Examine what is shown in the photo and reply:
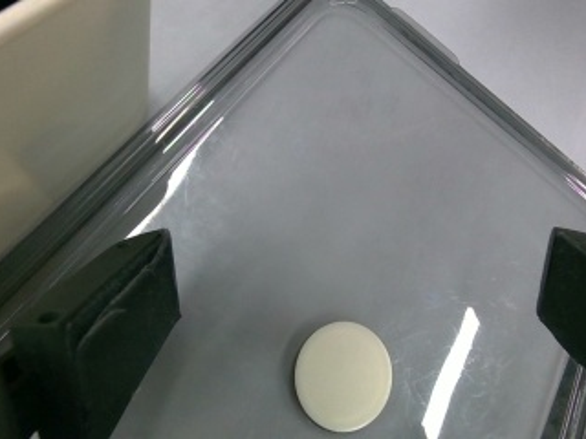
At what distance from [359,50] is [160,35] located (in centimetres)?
8.4

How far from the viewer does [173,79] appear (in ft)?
0.492

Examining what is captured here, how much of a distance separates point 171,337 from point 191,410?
2.3cm

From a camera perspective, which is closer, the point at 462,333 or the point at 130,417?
the point at 130,417

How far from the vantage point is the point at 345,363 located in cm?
13.4

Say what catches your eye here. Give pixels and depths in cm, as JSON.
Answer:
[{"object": "small cream disc", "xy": [343, 375], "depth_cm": 13.2}]

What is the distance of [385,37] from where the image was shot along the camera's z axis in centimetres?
18.3

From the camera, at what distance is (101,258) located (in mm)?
75

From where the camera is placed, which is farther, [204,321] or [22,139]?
[204,321]

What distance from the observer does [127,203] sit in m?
0.133

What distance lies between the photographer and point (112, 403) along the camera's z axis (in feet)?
0.217

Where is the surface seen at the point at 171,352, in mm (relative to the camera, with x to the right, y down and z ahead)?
(-37, 41, 125)

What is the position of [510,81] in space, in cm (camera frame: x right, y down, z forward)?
(11.4, -7.3, 20.1)

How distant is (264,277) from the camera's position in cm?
13.9

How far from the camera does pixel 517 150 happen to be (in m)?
0.188

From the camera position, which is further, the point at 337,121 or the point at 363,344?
the point at 337,121

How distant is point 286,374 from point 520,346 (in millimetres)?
102

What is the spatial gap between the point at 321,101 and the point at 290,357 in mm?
101
